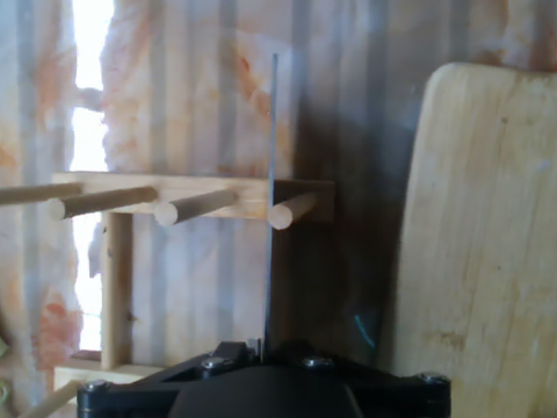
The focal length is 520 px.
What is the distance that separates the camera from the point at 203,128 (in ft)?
0.946

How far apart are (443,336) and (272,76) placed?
159 millimetres

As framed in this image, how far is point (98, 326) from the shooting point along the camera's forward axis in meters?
0.310

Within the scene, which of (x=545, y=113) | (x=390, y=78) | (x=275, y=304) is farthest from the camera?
(x=275, y=304)

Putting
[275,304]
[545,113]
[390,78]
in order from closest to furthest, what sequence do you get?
[545,113], [390,78], [275,304]

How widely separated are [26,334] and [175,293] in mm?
99

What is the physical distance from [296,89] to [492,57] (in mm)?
99

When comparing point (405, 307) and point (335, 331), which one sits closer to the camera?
point (405, 307)

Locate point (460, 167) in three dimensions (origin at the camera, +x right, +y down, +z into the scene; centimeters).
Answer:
(8.6, -2.0, 25.0)

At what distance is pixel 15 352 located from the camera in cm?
32.0

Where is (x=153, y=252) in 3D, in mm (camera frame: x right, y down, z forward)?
(-71, 25, 299)

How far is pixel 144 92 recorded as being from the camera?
292mm

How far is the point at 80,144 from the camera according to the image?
0.301 metres

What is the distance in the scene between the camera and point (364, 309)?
11.12 inches

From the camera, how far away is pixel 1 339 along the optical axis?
32.1 cm

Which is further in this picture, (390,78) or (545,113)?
(390,78)

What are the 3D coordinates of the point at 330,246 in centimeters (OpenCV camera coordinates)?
(2.8, 2.0, 28.2)

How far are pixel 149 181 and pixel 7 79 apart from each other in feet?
0.354

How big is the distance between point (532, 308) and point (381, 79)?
0.438 feet

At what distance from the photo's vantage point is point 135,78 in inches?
11.50

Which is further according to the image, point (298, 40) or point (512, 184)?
point (298, 40)

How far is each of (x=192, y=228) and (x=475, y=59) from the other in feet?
0.566

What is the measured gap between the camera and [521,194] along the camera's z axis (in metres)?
0.247
